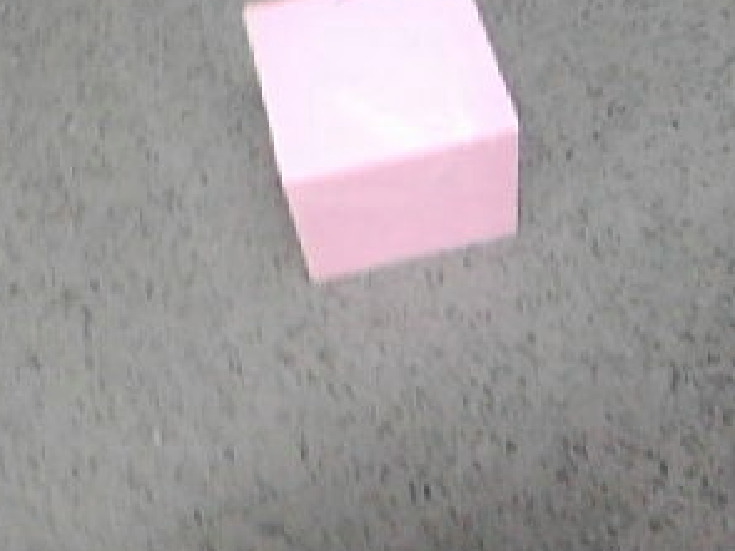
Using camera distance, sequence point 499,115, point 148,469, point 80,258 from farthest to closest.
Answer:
1. point 80,258
2. point 148,469
3. point 499,115

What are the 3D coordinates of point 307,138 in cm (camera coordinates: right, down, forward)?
(-1.5, -3.5, 30.9)

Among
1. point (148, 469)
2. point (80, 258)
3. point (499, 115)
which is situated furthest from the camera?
point (80, 258)

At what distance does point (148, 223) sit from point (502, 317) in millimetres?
112

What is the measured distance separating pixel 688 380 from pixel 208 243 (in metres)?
0.14

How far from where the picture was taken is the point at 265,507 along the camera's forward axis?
1.081 ft

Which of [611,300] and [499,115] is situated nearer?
[499,115]

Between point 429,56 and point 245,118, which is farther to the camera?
point 245,118

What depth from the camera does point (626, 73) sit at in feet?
1.24

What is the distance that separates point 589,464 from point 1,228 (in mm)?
190

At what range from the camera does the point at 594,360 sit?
33.9 centimetres

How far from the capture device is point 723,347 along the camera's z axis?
33.6cm

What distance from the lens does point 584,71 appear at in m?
0.38

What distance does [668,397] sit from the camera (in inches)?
13.06

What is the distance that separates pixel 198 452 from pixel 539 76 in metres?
0.16

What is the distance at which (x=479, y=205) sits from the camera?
1.099 ft

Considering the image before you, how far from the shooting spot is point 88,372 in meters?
0.35

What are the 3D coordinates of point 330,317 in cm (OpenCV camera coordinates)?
(-1.1, 1.2, 35.2)

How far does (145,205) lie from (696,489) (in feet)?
0.59

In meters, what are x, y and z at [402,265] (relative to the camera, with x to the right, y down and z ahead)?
(0.010, -0.003, 0.356)

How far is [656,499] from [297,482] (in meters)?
0.10

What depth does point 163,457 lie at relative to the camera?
33.9 cm
